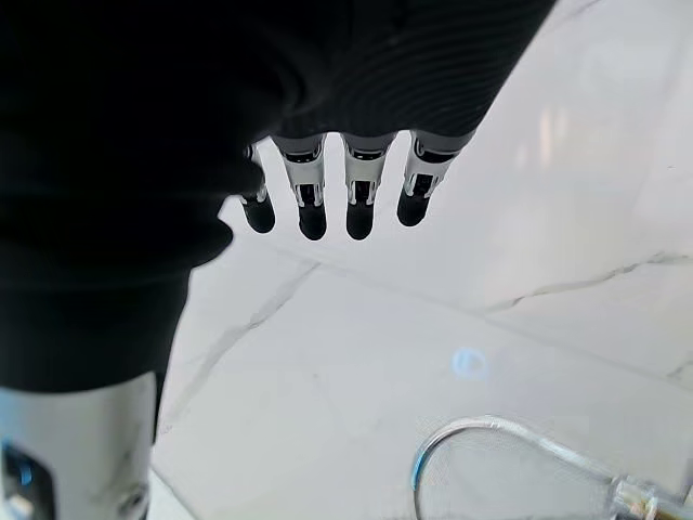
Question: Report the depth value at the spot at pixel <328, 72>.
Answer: 61 mm

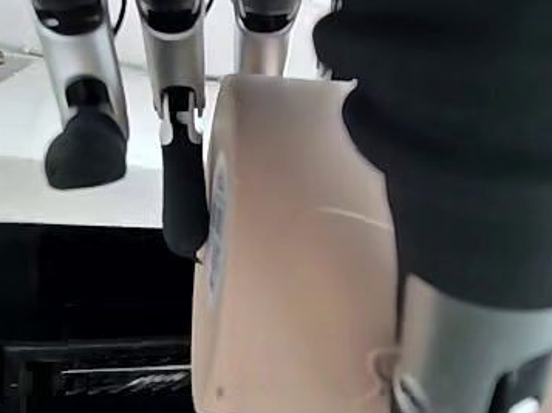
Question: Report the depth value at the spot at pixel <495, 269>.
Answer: 59 mm

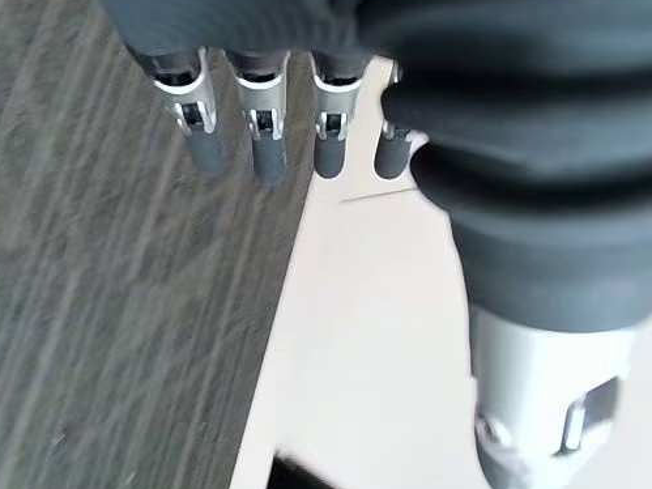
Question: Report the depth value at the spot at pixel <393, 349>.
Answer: 513 mm

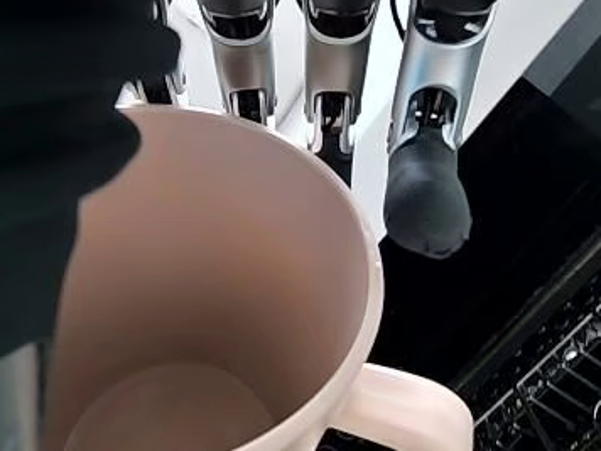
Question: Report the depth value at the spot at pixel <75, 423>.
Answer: 150 mm

